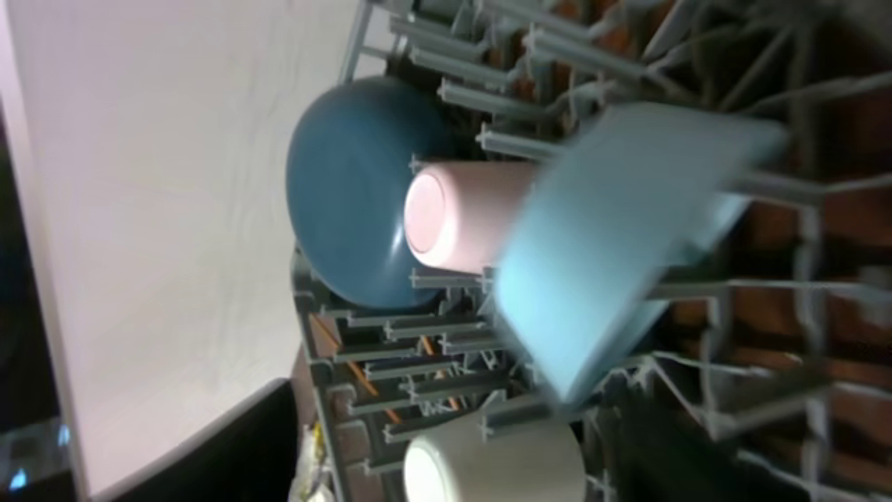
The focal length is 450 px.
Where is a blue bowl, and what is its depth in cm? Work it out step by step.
Pixel: (349, 195)
Edges: (342, 298), (398, 79)
Size in the image = √((398 − 342)² + (298 − 79)²) = 226 px
True size ≈ 18.2 cm
Depth = focal length × true size / size in the image = 450 × 18.2 / 226 = 36.2 cm
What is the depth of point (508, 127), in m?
0.32
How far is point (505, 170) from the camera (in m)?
0.25
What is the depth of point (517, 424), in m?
0.25
